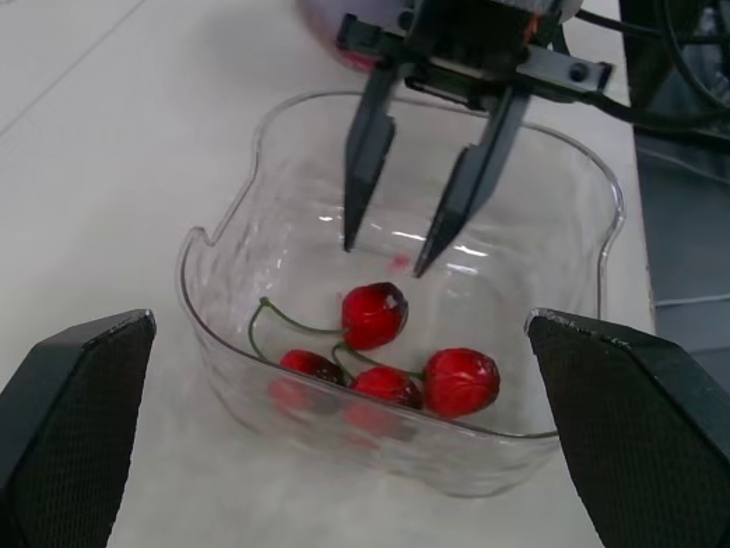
- gripper opening for the cherries: 2.8 cm
- the cherries depth from viewpoint: 23.1 cm
